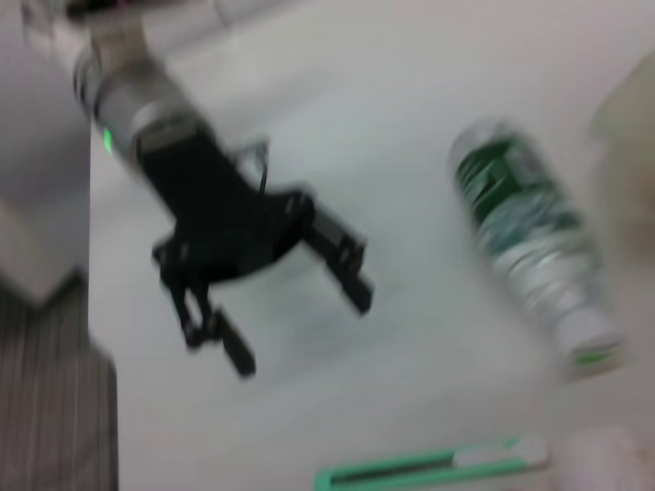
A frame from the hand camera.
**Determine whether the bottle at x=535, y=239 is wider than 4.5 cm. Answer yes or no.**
yes

